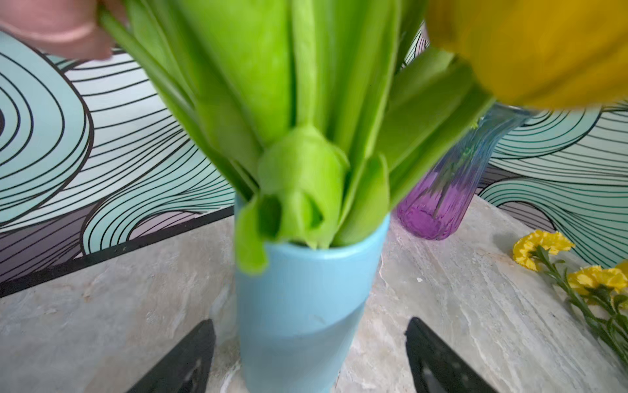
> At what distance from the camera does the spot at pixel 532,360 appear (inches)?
It's about 10.7 in away.
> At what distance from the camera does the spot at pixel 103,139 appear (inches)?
It's about 10.5 in away.
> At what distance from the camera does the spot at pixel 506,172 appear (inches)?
It's about 20.2 in away.
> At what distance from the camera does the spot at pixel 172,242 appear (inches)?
It's about 13.2 in away.
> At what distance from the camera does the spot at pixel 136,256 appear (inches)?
It's about 12.3 in away.
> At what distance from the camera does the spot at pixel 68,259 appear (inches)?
It's about 12.1 in away.
